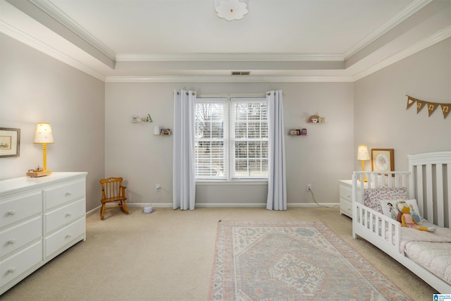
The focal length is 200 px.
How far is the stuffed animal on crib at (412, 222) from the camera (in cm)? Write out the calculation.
Opposite edges: (402, 206), (434, 231)
Physical span ≈ 44.1 cm
Span in the image = √((434 − 402)² + (231 − 206)²) = 41 px
Depth = focal length × physical span ÷ span in the image = 200 × 44.1 ÷ 41 = 215.1 cm
